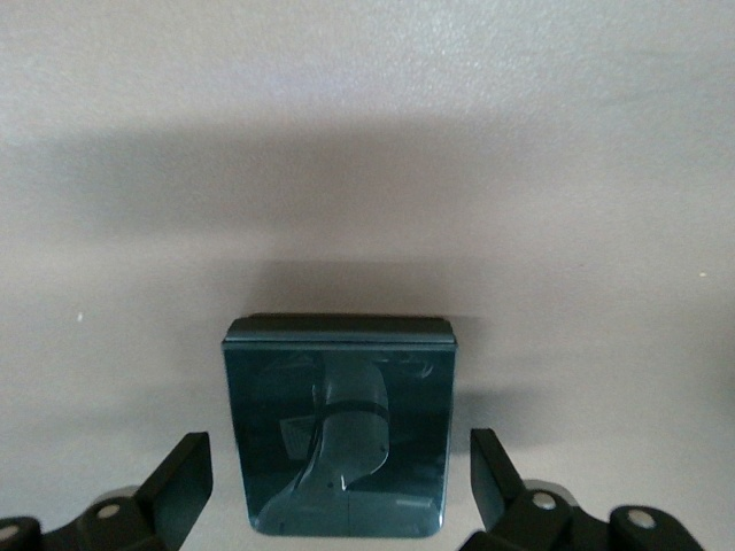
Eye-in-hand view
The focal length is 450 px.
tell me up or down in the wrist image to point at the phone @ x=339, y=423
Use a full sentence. Pointing the TCP at the phone @ x=339, y=423 means moving it in the image up.
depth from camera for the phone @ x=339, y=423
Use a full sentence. In this image, the depth of the phone @ x=339, y=423 is roughly 0.141 m.
